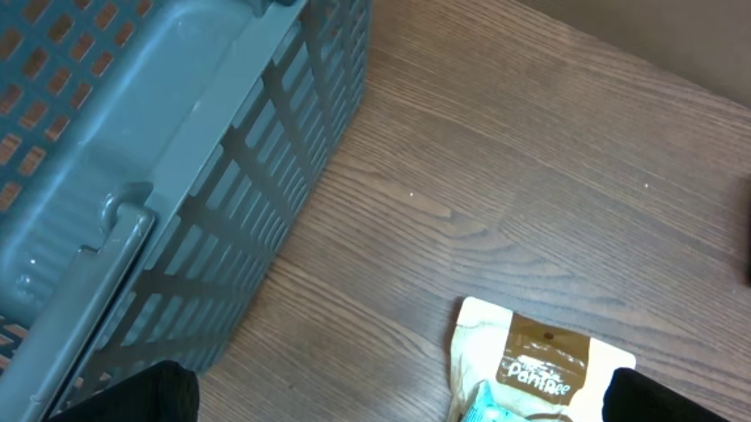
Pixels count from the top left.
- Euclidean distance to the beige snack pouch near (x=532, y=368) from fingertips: 294 millimeters
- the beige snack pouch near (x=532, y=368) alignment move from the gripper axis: right by 114 millimeters and down by 183 millimeters
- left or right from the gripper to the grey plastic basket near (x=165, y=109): left
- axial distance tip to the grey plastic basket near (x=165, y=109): 369 millimeters
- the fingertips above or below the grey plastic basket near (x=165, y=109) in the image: below
